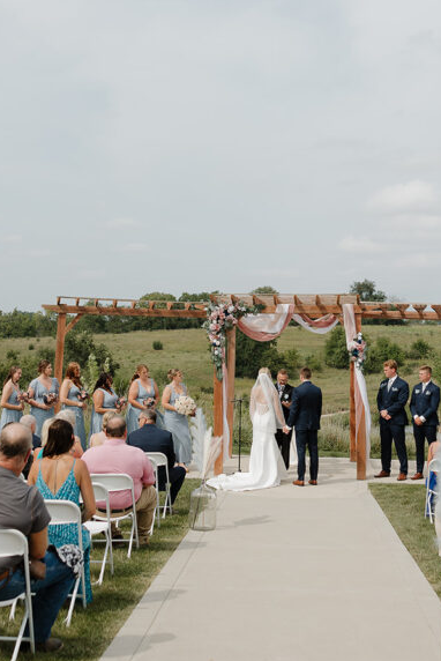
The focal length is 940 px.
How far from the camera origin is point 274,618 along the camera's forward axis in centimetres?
716

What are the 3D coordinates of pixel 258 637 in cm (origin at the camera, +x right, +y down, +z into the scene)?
(26, 209, 668)

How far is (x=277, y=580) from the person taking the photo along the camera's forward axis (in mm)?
8477

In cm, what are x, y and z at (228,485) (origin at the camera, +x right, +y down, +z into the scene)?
(13, 248, 1543)

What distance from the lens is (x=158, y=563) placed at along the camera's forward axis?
914 centimetres

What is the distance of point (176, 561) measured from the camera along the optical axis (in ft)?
30.5

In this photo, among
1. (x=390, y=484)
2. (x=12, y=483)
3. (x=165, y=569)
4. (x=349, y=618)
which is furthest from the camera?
(x=390, y=484)

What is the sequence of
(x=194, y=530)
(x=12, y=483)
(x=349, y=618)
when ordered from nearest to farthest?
1. (x=12, y=483)
2. (x=349, y=618)
3. (x=194, y=530)

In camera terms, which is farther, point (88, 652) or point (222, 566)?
point (222, 566)

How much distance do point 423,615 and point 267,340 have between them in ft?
35.1

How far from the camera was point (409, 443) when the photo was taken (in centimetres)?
2202

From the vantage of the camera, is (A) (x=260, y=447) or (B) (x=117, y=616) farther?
(A) (x=260, y=447)

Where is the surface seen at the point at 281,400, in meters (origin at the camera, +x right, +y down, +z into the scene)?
(1.08, 1.23, 16.87)

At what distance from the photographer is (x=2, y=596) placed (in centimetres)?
587

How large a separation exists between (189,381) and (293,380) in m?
6.11

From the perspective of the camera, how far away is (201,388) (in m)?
32.7

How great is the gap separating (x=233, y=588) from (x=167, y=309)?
38.1 ft

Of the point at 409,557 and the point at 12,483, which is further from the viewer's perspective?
the point at 409,557

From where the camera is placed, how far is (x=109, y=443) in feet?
31.6

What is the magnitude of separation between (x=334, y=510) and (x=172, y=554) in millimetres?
3735

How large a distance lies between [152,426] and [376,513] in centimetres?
315

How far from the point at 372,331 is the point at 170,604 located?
3381 centimetres

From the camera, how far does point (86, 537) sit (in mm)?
7406
